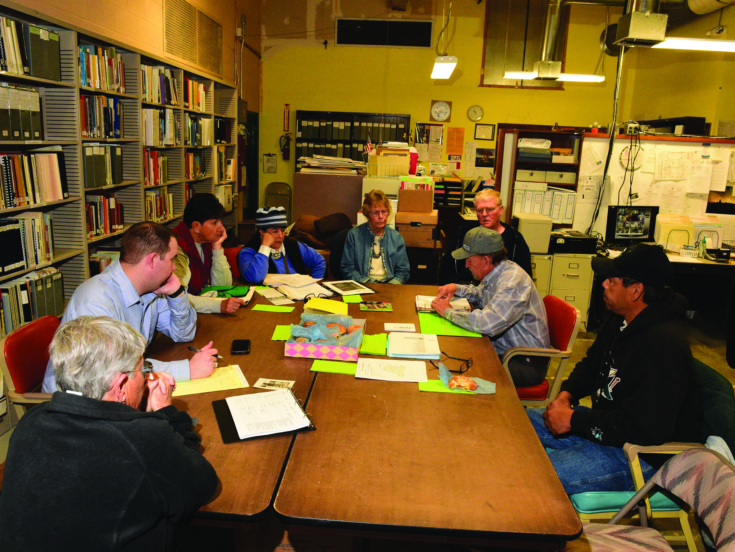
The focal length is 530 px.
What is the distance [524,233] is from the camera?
5267 millimetres

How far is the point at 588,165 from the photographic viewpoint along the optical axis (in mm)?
5760

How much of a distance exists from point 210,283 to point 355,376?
72.5 inches

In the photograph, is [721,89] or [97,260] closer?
[97,260]

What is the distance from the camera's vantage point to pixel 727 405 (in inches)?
77.9

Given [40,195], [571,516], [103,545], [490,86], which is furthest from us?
[490,86]

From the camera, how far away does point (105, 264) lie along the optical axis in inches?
153

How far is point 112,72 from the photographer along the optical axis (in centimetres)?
398

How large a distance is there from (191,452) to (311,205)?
444 centimetres

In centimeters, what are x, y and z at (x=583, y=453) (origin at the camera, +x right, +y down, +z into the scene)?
(84, 69, 208)

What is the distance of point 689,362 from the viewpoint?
1.94m

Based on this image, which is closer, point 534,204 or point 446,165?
point 534,204

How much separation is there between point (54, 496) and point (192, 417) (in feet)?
1.89

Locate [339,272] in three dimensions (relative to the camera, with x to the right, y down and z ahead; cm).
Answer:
(-22, -3, 420)

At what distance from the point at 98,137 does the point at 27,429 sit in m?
3.18

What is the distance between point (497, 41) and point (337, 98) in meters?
2.61

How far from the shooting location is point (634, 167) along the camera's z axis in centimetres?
566

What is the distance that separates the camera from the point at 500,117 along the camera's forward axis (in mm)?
8330

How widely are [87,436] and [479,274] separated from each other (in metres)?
2.21

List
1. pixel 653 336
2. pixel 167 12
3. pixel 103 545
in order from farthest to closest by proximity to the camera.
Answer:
pixel 167 12 → pixel 653 336 → pixel 103 545

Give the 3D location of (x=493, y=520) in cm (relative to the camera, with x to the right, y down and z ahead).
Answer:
(32, 61, 133)

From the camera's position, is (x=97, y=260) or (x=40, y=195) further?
(x=97, y=260)

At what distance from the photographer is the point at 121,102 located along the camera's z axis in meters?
4.19
